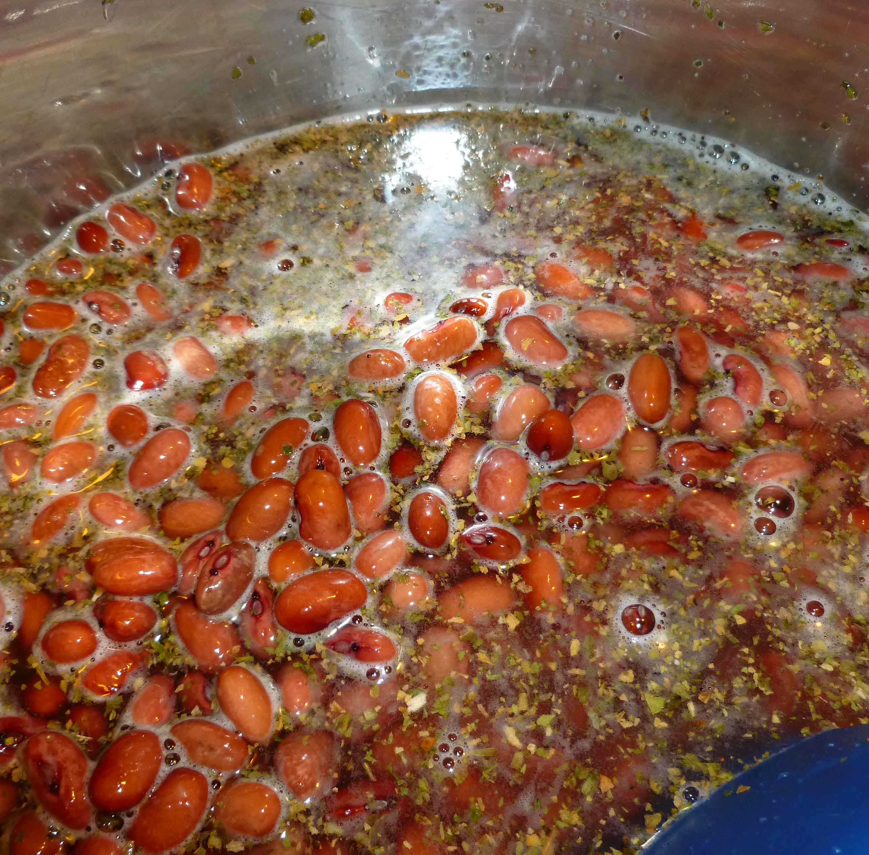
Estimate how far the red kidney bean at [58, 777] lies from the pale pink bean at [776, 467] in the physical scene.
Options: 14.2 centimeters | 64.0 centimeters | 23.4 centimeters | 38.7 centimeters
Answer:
14.2 centimeters
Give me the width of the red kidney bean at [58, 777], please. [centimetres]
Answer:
1.0 centimeters
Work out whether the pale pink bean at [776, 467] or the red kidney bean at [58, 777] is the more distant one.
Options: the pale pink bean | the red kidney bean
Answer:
the pale pink bean
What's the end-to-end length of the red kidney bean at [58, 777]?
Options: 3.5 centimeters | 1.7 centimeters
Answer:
1.7 centimeters
